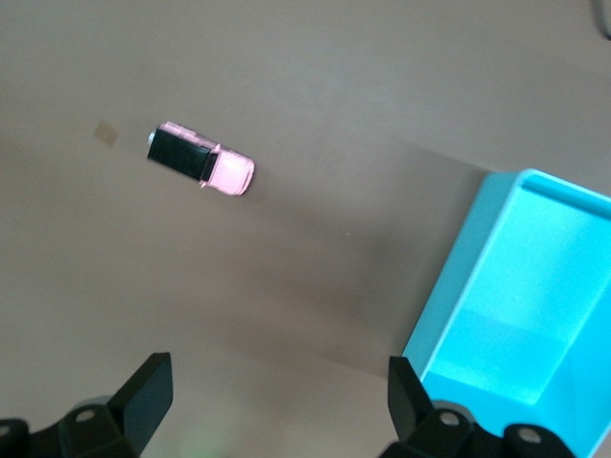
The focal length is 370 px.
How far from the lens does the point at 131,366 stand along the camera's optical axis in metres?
0.573

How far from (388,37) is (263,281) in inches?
14.10

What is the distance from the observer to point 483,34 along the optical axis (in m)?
0.444

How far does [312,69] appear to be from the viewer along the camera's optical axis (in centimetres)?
46.2

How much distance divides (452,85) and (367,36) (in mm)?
122

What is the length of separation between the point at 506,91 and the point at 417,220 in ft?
0.638

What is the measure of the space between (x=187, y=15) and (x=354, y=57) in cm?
21.3

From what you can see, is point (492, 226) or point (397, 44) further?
point (397, 44)

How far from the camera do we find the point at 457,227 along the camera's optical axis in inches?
19.71

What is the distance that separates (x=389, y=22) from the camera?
0.445 metres

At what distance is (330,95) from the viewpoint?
46.8 cm

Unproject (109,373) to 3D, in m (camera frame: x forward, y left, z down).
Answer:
(0.578, 0.313, 0.226)

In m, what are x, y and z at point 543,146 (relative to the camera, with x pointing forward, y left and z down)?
(0.471, -0.303, -0.108)

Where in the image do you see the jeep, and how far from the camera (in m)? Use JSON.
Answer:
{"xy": [202, 160], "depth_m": 0.440}

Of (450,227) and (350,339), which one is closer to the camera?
(450,227)

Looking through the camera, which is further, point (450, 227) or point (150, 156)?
point (450, 227)

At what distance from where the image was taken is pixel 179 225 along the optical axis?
20.34 inches

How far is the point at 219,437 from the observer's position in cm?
59.7
